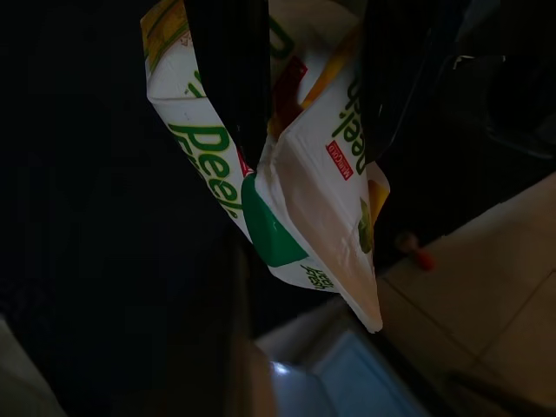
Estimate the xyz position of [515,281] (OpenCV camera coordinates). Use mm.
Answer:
(538, 150, 775)

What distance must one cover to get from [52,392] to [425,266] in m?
0.73

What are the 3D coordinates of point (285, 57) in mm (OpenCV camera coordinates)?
(2, -41, 90)

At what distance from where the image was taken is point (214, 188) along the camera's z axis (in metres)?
0.13

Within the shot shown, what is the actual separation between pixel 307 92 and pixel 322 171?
21 millimetres

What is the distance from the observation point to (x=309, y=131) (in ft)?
0.27

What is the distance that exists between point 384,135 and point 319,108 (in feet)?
0.06

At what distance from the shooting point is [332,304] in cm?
67.5

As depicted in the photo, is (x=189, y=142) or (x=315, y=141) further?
(x=189, y=142)

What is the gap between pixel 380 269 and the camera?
2.243ft

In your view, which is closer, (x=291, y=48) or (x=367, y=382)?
(x=291, y=48)

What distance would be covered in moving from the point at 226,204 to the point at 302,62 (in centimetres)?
6.1

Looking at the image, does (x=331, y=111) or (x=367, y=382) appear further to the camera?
(x=367, y=382)

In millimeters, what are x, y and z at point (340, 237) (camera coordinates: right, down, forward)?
(16, 6, 91)

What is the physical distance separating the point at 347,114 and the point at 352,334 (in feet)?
1.90

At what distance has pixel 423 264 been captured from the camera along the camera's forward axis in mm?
691

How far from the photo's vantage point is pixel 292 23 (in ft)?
0.29

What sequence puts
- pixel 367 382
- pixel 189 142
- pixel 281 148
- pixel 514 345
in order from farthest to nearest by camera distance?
pixel 514 345
pixel 367 382
pixel 189 142
pixel 281 148

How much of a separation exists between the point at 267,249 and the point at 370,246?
0.111ft

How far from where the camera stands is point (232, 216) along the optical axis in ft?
0.43

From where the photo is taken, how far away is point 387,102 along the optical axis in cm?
8.0

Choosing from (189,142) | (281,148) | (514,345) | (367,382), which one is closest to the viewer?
(281,148)

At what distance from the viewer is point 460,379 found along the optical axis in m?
0.76
